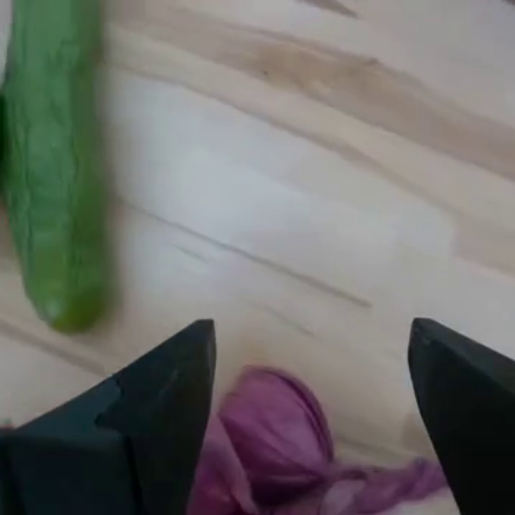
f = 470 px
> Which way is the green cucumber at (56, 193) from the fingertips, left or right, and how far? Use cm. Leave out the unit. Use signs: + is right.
-9.0
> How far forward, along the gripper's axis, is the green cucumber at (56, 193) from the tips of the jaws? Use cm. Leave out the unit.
7.5
